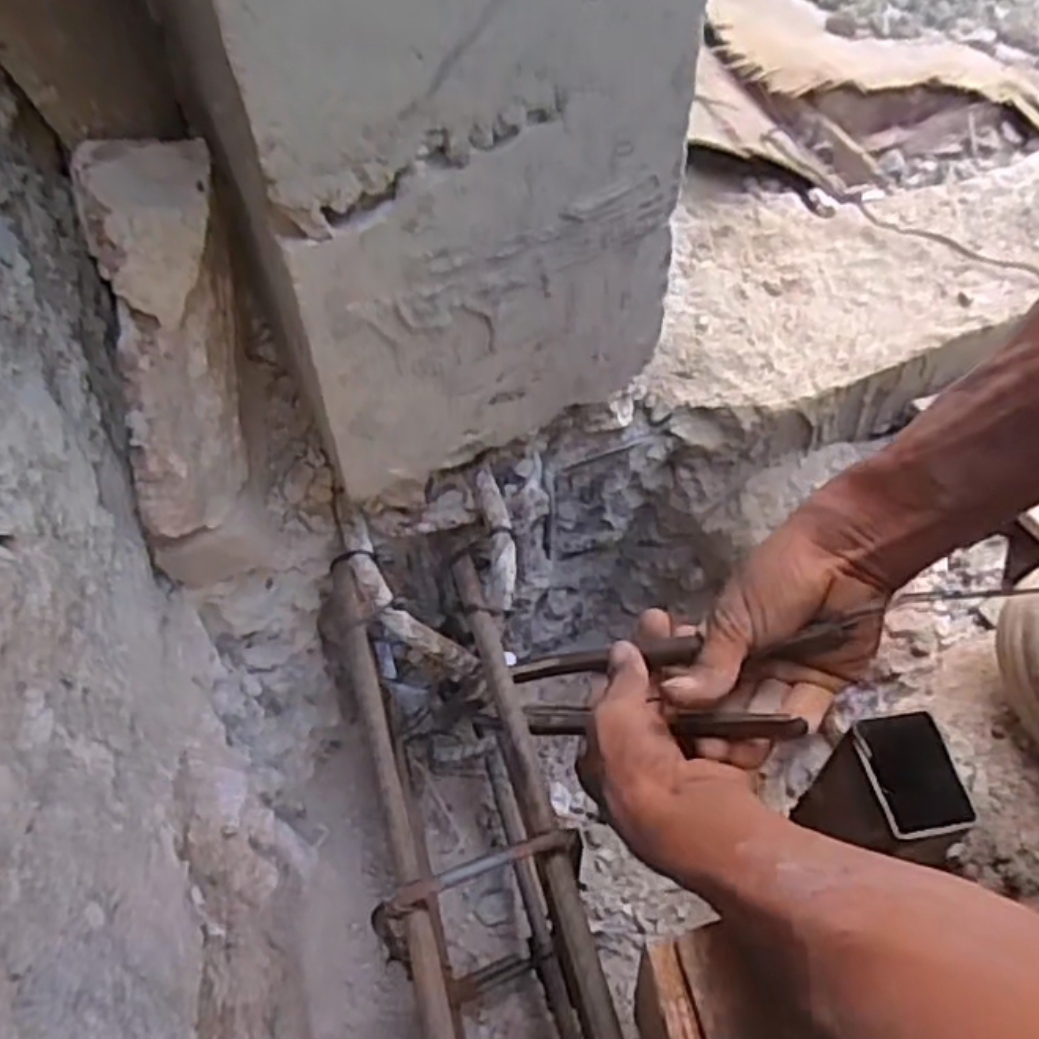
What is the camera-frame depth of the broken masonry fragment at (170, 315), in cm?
47.0
